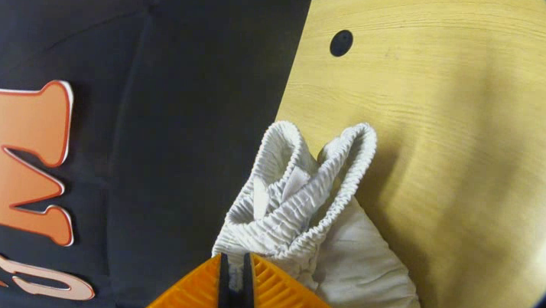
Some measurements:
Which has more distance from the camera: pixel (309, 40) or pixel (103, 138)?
Pixel (309, 40)
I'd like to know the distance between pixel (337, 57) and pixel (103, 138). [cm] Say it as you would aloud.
Forty-one centimetres
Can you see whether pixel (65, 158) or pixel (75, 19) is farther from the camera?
Pixel (65, 158)
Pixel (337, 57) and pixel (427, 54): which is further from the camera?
Pixel (337, 57)
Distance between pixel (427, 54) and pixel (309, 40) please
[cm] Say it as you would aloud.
Twenty-eight centimetres
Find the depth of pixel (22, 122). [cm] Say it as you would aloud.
Twenty-two centimetres
